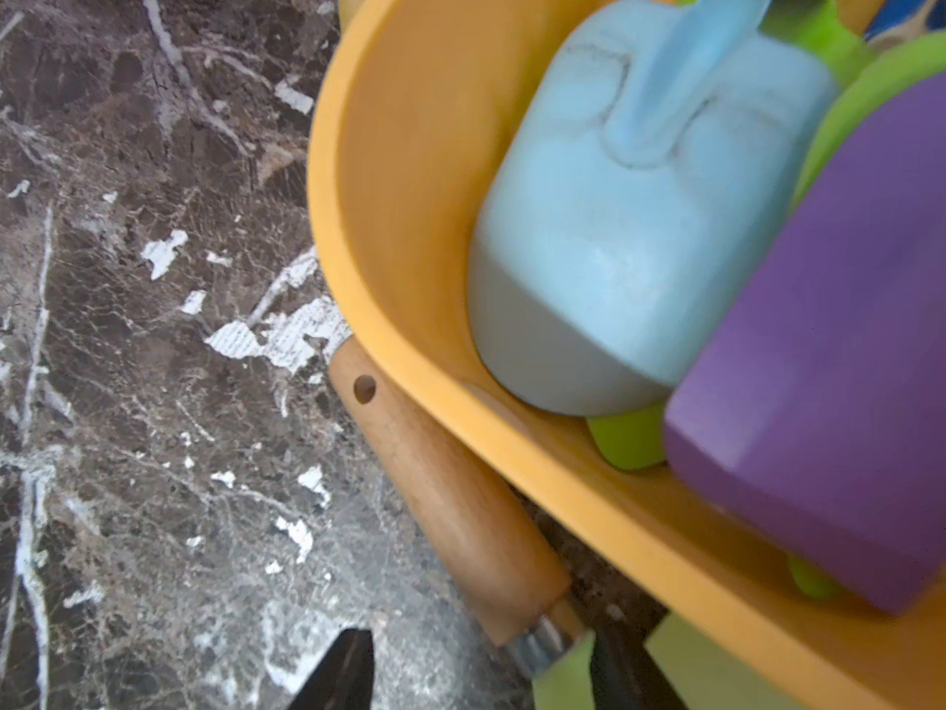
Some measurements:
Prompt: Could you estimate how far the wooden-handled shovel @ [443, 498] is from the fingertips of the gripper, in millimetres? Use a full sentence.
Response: The separation between the fingertips and the wooden-handled shovel @ [443, 498] measures 31 millimetres.

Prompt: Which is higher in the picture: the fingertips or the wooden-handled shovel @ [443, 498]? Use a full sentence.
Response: In the picture, the wooden-handled shovel @ [443, 498] appears higher than the fingertips.

